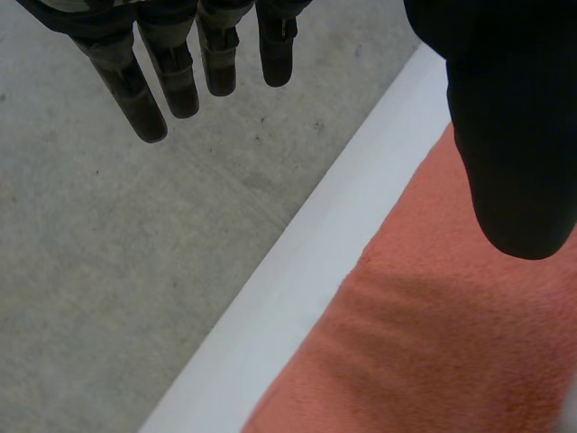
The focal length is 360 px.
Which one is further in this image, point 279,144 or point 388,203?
point 279,144

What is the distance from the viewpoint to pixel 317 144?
2.400ft

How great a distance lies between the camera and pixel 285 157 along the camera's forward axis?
704 millimetres

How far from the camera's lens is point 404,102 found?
0.631 metres

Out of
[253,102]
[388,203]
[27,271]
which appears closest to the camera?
[388,203]

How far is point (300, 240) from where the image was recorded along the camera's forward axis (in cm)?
56.5

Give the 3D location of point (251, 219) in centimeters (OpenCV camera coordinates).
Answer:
(-7.1, 0.0, 67.1)

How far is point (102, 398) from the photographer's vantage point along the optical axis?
0.562 meters

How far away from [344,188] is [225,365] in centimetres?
31.2

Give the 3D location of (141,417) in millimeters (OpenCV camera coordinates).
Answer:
(-243, 326, 579)

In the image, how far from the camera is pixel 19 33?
553mm

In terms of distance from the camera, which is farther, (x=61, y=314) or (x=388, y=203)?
(x=61, y=314)

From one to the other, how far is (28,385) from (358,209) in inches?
21.79

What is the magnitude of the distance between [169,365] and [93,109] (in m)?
0.450

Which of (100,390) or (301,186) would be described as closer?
(100,390)

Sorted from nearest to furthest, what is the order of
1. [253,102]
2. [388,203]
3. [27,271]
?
[388,203] → [27,271] → [253,102]

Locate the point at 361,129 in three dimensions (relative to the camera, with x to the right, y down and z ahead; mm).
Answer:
(152, -189, 740)

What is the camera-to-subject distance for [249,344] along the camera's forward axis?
0.449m

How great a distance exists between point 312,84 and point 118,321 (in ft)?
1.901

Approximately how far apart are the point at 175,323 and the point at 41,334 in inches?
7.78

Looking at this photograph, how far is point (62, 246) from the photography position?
21.87 inches

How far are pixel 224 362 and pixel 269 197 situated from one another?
0.320 m

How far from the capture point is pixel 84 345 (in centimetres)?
55.8
